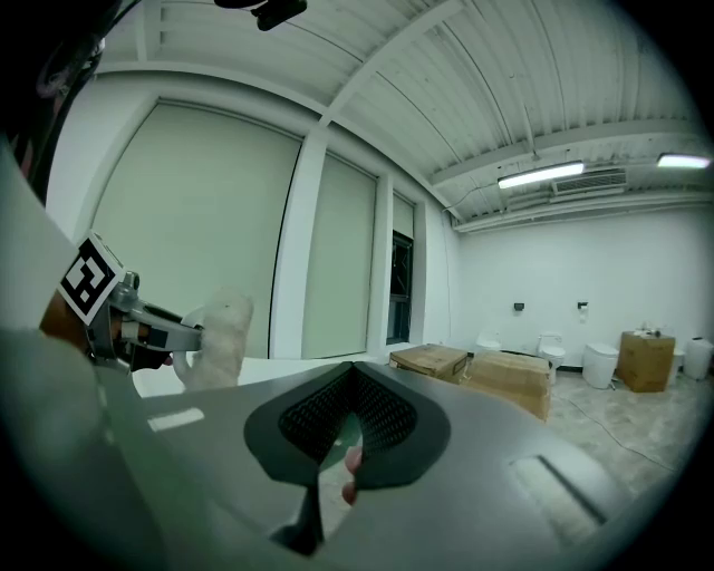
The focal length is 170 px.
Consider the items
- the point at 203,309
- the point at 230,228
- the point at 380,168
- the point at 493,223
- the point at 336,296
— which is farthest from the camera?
the point at 493,223

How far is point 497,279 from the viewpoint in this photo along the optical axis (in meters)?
2.387

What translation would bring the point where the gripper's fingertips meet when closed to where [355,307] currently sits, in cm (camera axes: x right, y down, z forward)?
(-0.3, 21.5, 154.4)

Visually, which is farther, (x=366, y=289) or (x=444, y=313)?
(x=444, y=313)

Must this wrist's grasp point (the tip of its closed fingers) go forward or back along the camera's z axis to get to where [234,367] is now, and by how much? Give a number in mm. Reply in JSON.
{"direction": "forward", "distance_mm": 60}

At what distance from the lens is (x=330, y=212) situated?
5.006ft

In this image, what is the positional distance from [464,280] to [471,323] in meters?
0.805

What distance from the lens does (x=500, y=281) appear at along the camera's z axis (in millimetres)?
2339

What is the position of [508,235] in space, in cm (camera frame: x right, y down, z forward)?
(260.8, -76.2, 227.3)

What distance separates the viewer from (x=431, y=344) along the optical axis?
1.730 metres

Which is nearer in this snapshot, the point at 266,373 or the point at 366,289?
the point at 266,373

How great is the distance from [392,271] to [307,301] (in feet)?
4.414

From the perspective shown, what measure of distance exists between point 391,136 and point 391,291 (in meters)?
1.893

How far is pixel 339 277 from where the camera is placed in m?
1.560

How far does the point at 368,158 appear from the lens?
1602 millimetres

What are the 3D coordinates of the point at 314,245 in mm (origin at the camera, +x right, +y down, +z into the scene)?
(-366, -296, 1420)

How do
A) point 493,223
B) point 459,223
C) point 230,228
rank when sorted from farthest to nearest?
point 459,223
point 493,223
point 230,228

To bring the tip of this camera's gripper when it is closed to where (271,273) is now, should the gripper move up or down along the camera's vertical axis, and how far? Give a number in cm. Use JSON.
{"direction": "up", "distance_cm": 10.1}

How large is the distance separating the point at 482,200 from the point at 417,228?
4.429 feet

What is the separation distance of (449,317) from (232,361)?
2.856 metres

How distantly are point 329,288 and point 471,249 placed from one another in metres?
2.801

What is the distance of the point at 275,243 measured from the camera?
1223mm

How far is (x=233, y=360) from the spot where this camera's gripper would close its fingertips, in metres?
0.159

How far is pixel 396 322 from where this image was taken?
92.74 inches

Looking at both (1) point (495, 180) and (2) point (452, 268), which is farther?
(2) point (452, 268)

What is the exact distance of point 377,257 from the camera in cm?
175.4

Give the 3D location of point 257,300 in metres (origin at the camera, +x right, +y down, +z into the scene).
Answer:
(-0.728, 0.150, 1.133)
